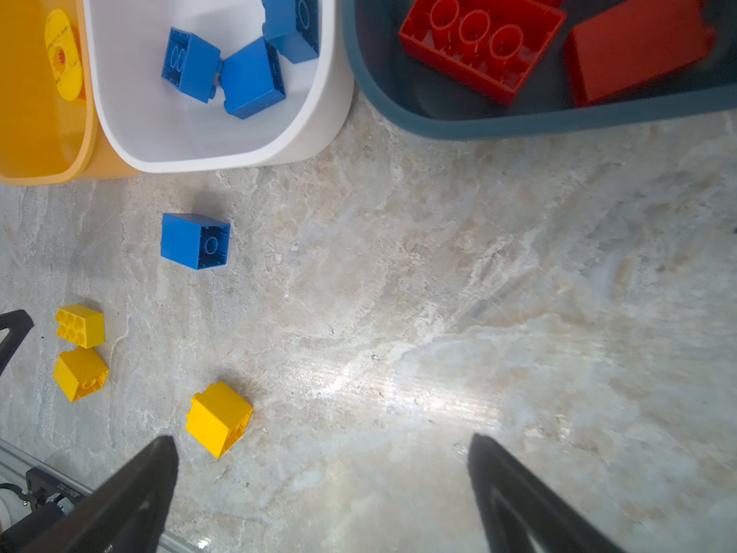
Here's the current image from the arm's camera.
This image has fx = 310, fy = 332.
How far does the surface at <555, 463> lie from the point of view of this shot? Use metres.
around 0.196 metres
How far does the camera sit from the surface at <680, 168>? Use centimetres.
around 16.3 centimetres
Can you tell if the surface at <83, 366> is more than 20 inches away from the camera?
no
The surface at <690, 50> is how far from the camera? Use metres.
around 0.143 metres
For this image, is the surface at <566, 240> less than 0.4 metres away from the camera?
yes
